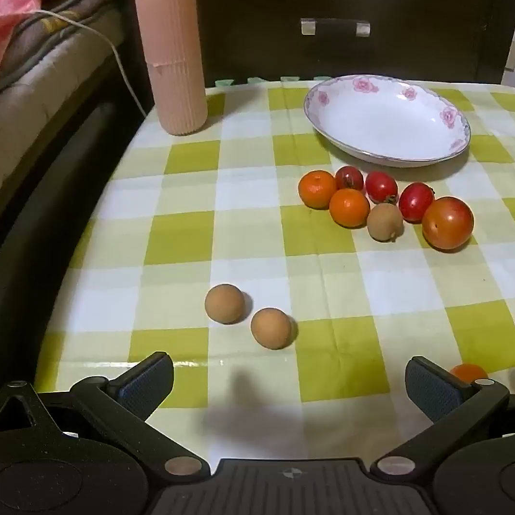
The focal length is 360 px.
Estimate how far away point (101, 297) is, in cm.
24.6
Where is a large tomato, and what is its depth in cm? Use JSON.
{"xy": [448, 223], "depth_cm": 25.5}
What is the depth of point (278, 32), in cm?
40.0
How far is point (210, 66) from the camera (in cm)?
43.5
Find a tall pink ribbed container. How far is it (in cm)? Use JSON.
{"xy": [171, 51], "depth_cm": 28.5}
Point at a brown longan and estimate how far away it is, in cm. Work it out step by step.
Location: (385, 222)
Edge pixels: (385, 203), (385, 242)
Apparent size = 242 - 203 = 39 px
Real size ≈ 3.1 cm
Distance = focal length * real size / apparent size = 360 * 3.1 / 39 = 28.6 cm
